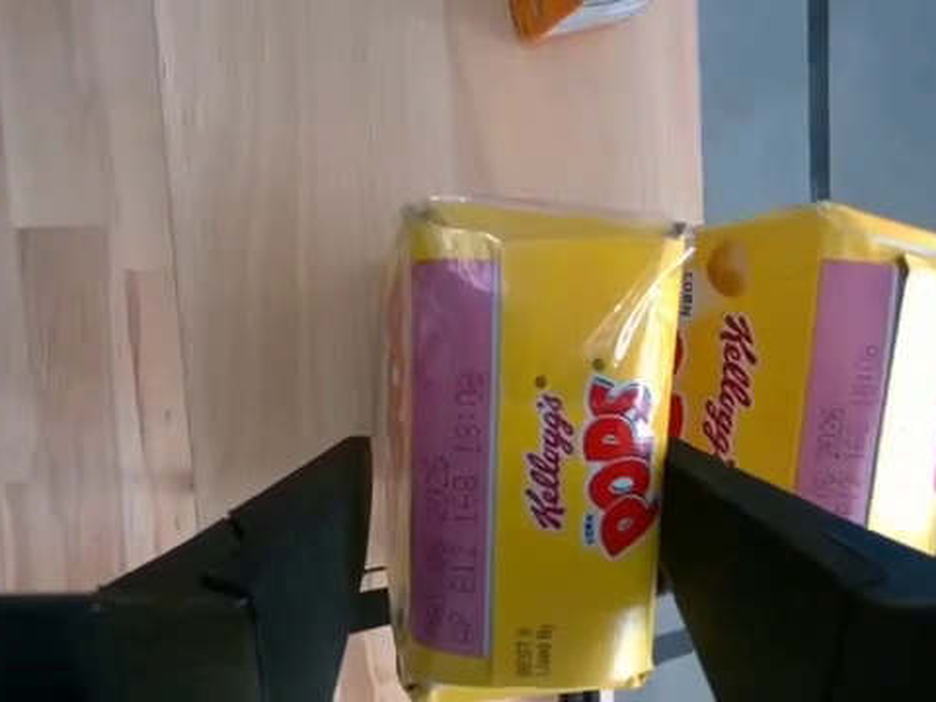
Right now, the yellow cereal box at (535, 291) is 0.035 meters from the gripper tips.
